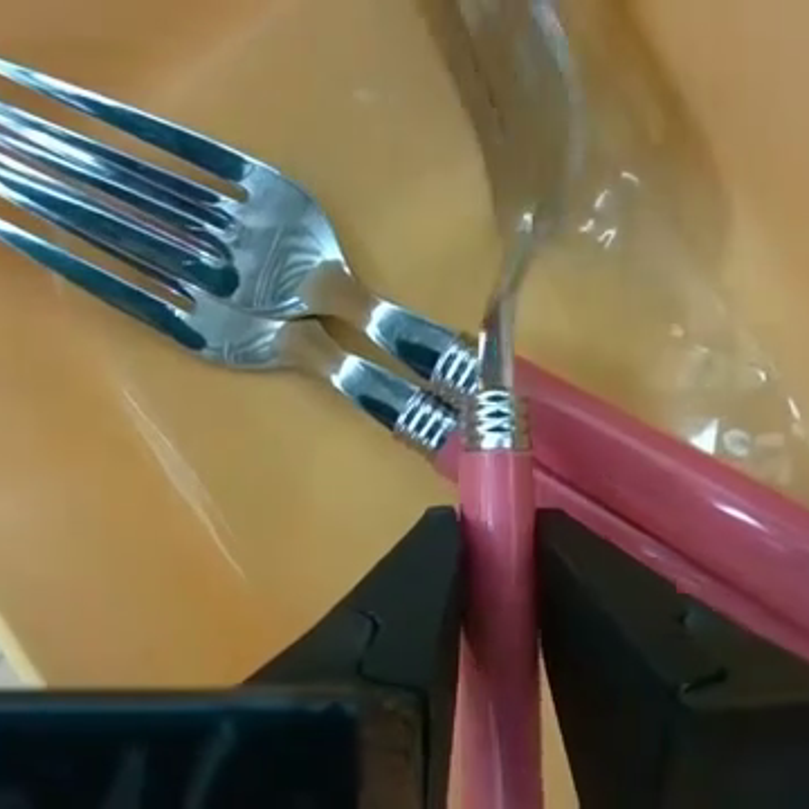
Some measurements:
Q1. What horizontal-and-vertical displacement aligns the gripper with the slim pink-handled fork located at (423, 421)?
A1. left: 1 cm, up: 1 cm

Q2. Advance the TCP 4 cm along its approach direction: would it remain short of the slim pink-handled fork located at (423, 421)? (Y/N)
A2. N

